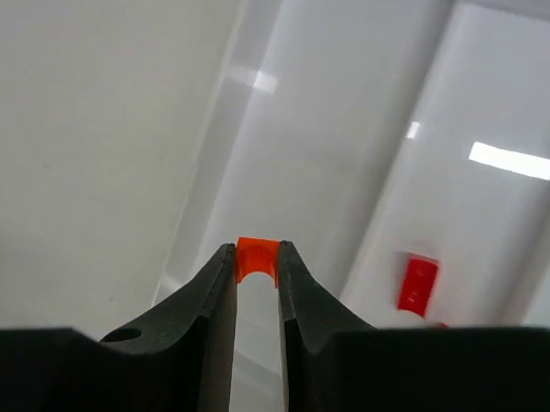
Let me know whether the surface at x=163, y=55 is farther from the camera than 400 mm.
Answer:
No
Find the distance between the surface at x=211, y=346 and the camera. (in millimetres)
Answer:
It's about 95 mm away.
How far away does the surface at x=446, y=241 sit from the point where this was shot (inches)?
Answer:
The camera is 9.1 in from the surface at x=446, y=241.
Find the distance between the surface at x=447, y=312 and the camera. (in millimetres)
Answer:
It's roughly 233 mm from the lens.
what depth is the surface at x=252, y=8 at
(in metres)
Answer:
Approximately 0.262 m.
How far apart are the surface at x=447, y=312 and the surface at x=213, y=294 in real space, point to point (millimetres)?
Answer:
approx 177 mm
